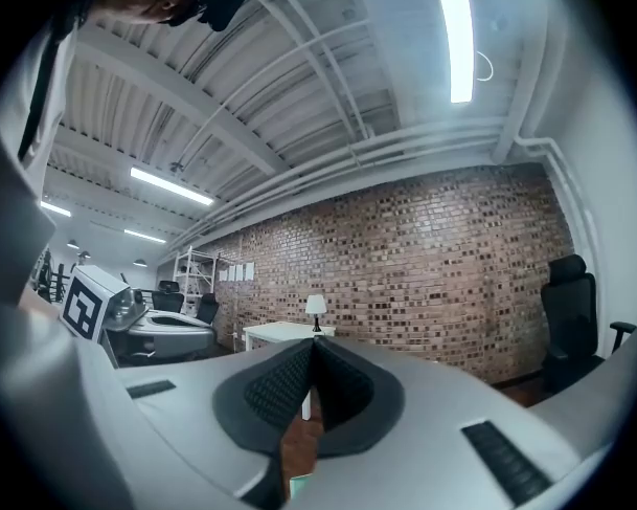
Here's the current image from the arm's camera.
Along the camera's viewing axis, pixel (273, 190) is 2.00 meters out.
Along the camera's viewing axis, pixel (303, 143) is 1.73 meters out.
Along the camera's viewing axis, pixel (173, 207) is 2.74 meters out.
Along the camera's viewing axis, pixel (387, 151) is 1.36 meters out.
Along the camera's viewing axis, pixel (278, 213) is 2.38 meters out.
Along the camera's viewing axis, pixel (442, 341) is 1.12 meters out.
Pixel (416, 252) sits 1.40 meters from the camera.
